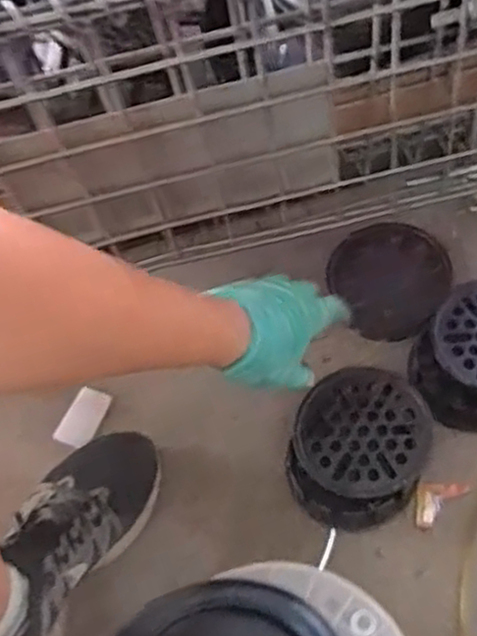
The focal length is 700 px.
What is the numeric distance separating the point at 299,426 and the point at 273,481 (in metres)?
0.066

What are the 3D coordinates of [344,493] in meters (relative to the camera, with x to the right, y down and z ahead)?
(0.099, 0.166, 0.641)

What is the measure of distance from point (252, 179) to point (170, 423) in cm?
31.0

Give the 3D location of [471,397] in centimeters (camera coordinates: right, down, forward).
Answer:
(22.6, 7.6, 65.7)

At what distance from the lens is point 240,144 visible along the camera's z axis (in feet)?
1.824

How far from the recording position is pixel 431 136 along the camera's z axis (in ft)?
2.254

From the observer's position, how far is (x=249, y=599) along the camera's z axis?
0.408 meters

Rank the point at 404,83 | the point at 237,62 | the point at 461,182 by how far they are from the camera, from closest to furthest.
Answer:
1. the point at 237,62
2. the point at 404,83
3. the point at 461,182

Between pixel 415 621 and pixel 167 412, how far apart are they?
345 mm

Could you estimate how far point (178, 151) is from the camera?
549 mm

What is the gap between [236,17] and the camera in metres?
0.482

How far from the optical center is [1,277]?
1.080ft

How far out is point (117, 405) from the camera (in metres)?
0.779

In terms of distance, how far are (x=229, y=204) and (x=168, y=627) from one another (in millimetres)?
344

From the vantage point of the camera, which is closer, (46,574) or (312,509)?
(46,574)

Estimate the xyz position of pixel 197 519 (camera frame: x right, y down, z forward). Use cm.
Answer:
(-4.1, 20.6, 70.5)

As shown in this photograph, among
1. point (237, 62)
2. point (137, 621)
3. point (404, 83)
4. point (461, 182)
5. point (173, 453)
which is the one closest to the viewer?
point (137, 621)

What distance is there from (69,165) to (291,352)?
0.210 metres

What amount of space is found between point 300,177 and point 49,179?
195mm

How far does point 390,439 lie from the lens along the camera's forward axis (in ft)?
2.170

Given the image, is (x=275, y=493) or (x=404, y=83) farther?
(x=275, y=493)

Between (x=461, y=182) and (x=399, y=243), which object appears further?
(x=399, y=243)

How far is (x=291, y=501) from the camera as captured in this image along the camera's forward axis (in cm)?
68.2
